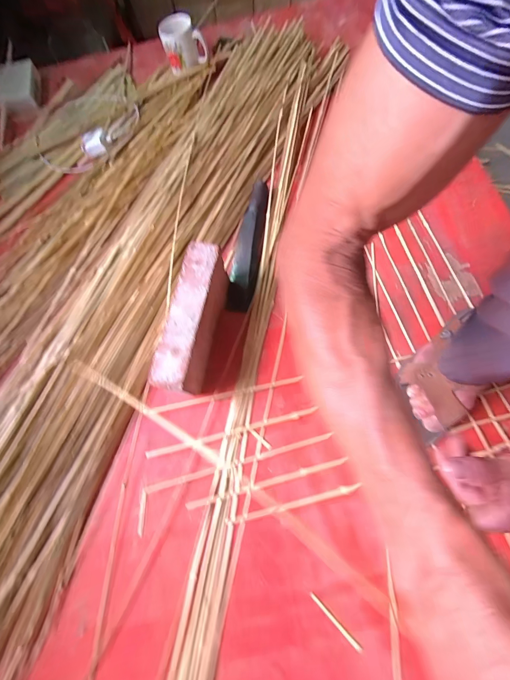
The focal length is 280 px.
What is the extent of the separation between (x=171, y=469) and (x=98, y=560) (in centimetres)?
15.0

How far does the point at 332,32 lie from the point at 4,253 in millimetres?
964

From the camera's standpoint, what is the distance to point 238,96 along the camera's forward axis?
2.094 ft

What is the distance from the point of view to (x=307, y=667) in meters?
0.352

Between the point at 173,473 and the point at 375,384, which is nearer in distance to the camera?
the point at 375,384

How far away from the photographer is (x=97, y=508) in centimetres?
42.1

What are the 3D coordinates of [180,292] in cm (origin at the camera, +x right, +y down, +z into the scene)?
(-10.9, -6.9, 41.8)

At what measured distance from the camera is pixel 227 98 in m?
0.644

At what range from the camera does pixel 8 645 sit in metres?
0.366

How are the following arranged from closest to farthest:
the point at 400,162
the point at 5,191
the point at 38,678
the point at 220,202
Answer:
the point at 400,162, the point at 38,678, the point at 220,202, the point at 5,191

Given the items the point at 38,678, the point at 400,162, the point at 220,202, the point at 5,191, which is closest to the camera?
the point at 400,162

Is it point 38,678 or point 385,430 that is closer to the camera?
point 385,430

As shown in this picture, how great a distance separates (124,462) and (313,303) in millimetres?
407

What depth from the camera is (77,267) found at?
552 mm

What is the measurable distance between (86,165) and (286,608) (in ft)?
3.003

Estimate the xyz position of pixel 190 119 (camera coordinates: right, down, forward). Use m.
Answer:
(-0.151, -0.515, 0.663)

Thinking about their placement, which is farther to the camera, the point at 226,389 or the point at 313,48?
the point at 313,48

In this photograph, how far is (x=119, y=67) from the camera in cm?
75.9

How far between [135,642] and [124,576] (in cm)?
7.4

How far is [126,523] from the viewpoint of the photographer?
416mm

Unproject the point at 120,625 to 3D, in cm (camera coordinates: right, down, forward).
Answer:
(-17.8, 37.7, 37.6)

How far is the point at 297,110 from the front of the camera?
0.643 m

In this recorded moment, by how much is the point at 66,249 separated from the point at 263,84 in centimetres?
56.9
